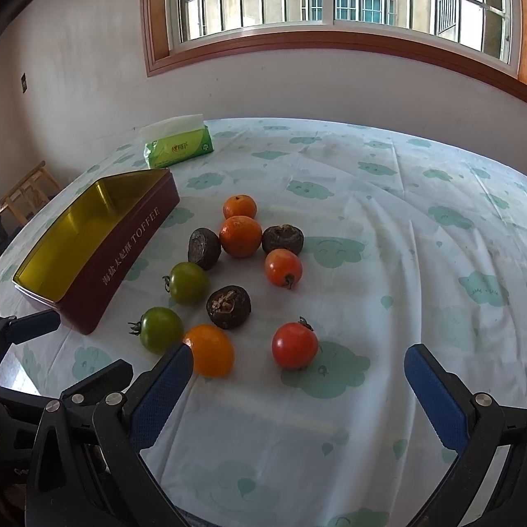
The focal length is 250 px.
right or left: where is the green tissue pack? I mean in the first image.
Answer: Left
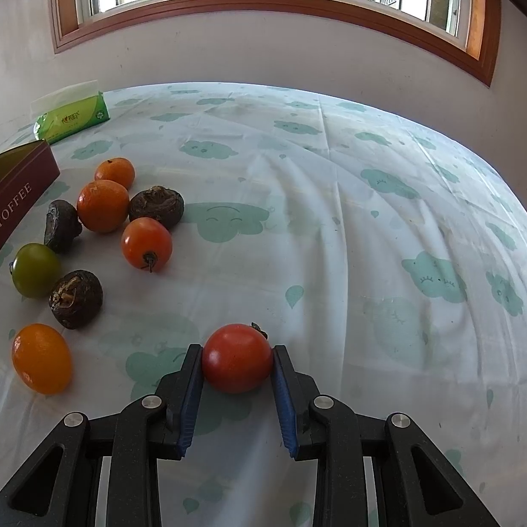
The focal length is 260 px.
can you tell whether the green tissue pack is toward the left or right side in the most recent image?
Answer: Left
